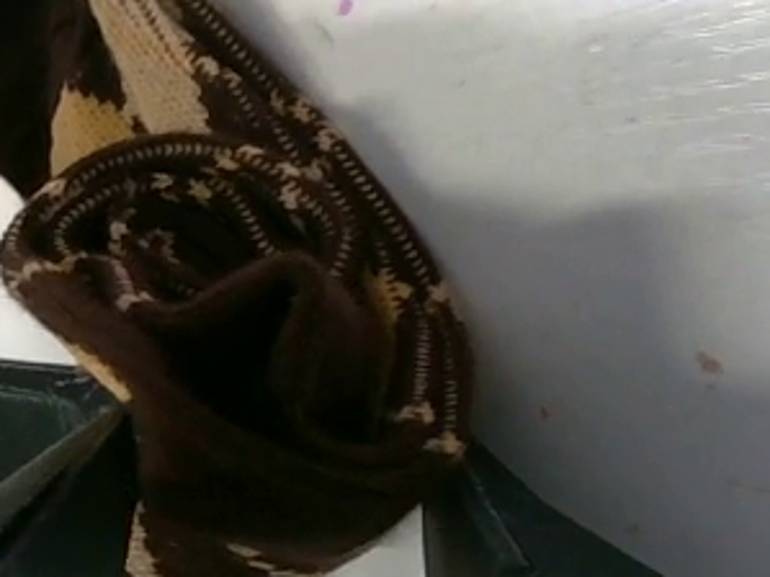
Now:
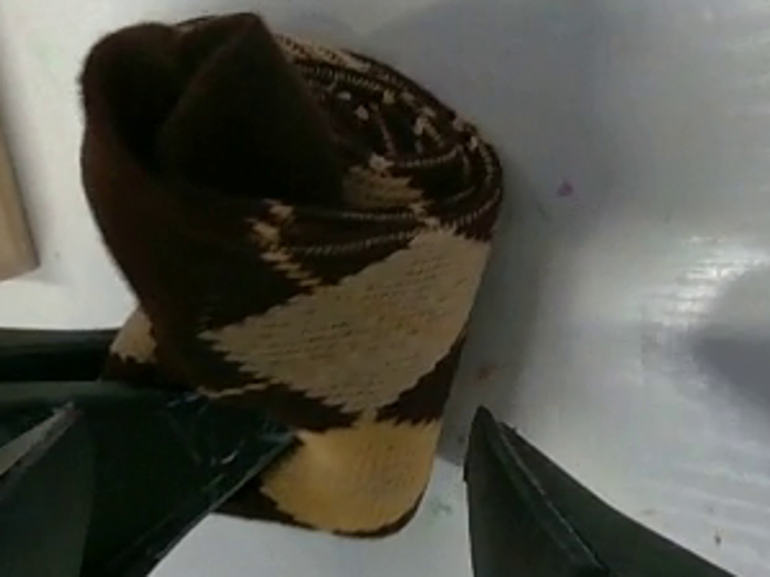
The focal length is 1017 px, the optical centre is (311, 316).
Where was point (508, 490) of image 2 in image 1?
on the gripper
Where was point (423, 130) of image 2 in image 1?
moved
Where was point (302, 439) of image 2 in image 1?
moved
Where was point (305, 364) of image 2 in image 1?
moved
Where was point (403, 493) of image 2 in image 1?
moved
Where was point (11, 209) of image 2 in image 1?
out of view
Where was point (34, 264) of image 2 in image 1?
out of view
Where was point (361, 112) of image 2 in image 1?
moved
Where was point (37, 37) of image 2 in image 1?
out of view
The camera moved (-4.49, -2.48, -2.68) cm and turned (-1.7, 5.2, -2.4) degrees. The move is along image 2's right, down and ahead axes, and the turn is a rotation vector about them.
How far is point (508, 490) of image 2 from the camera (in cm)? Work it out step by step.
Same point in image 1: it moves with the camera, so can't triangulate
Estimated depth ≈ 11.7 cm
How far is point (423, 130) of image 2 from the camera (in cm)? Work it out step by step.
Same point in image 1: it moved, so can't triangulate
Estimated depth ≈ 16.3 cm
